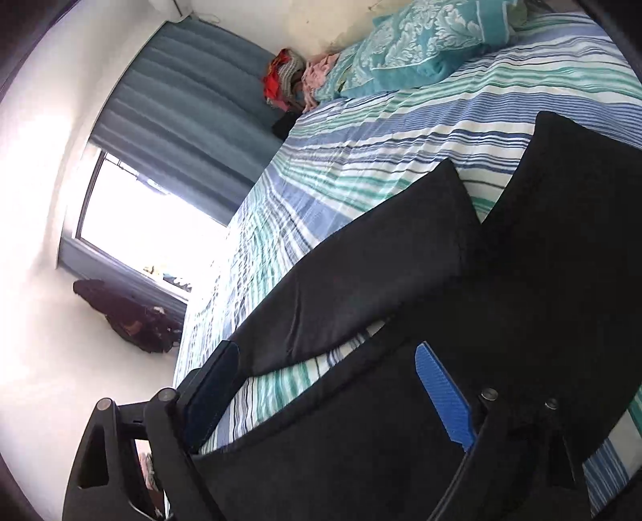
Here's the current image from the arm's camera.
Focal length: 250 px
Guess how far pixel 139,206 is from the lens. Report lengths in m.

2.39

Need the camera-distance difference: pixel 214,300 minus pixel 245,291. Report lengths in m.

0.28

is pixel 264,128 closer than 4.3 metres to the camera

Yes.

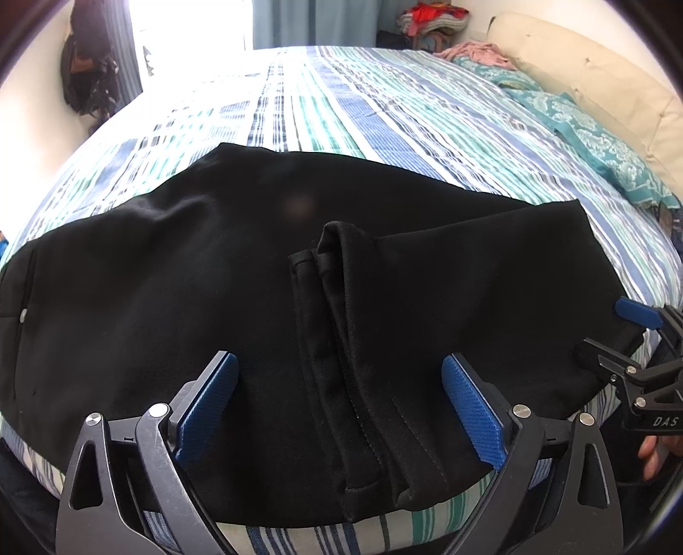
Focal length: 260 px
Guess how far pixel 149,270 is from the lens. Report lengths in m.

0.13

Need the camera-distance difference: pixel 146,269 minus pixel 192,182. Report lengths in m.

-0.04

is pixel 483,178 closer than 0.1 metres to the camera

No.

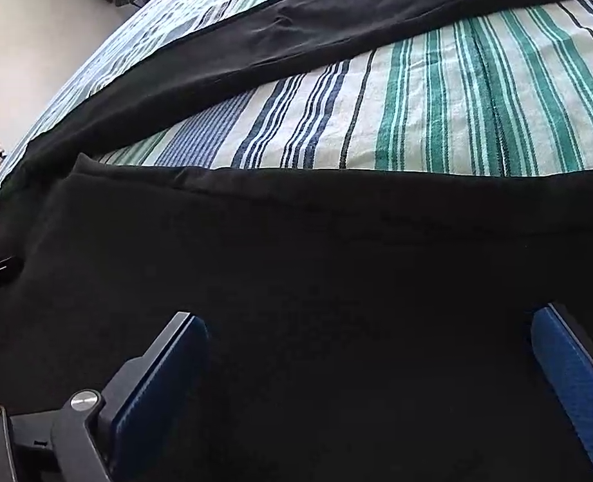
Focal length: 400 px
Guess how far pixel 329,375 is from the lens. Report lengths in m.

0.11

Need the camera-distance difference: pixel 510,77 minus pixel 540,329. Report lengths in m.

0.06

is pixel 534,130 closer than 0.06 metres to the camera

No.

